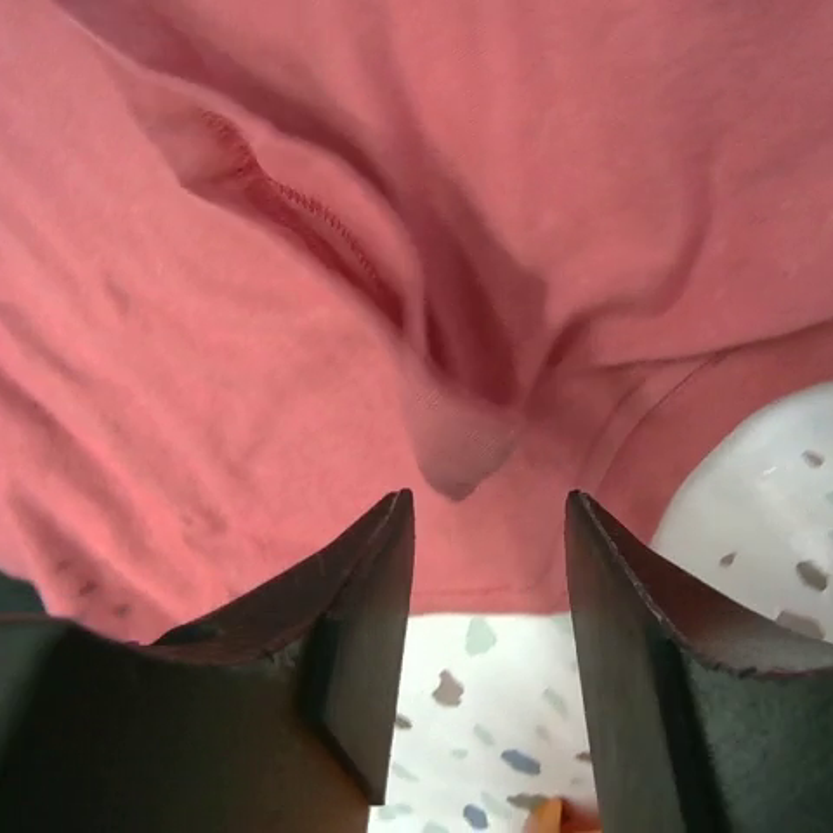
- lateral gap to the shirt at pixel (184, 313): left 96 millimetres
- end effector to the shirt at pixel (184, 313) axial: 82 millimetres
